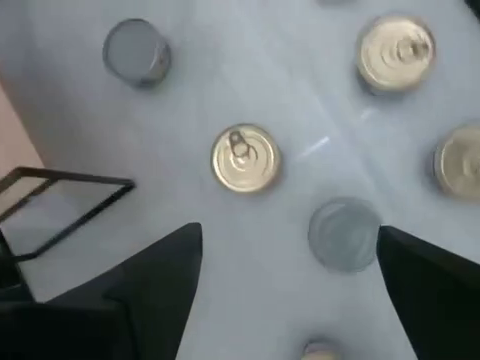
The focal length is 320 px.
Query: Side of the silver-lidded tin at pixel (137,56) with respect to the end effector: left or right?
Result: Left
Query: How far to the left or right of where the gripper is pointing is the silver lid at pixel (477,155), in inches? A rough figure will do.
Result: 9 in to the right
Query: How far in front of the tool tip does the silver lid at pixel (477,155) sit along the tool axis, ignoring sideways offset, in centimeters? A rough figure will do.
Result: 24 cm
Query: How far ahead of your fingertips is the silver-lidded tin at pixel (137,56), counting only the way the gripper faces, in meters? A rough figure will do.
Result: 0.37 m
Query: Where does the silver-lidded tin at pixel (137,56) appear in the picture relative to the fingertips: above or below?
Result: Above
